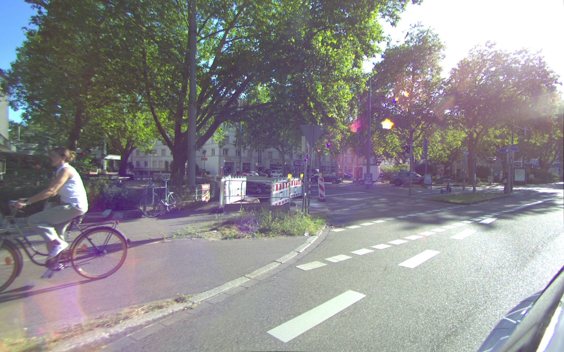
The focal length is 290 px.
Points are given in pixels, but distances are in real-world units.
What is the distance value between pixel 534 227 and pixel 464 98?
3339 centimetres

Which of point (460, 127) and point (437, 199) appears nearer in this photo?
point (437, 199)

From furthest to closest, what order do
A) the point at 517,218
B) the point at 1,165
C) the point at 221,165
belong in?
the point at 221,165, the point at 1,165, the point at 517,218

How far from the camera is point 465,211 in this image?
10.9 metres

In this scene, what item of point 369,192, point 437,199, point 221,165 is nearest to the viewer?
point 437,199

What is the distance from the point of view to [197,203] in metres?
11.6

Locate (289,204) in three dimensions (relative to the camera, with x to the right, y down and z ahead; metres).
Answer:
(0.48, 1.32, 12.40)

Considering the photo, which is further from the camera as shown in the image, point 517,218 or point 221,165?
point 221,165

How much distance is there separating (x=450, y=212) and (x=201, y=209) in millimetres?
9007

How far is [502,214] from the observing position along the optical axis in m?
10.3

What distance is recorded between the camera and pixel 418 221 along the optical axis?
885 centimetres

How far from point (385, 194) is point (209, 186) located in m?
11.0

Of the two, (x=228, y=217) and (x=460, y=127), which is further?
(x=460, y=127)

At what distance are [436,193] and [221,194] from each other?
49.8 feet

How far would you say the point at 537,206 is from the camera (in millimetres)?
12594

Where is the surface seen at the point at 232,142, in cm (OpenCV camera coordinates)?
(-1123, -726, 7187)

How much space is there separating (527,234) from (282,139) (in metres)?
48.4

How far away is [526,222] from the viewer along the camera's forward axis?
8.62 m

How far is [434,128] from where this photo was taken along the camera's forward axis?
140 feet

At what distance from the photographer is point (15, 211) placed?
11.3 ft

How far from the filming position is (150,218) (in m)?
7.95

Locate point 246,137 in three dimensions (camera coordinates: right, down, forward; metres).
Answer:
(-6.73, -7.04, 60.87)

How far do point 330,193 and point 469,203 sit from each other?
26.5ft
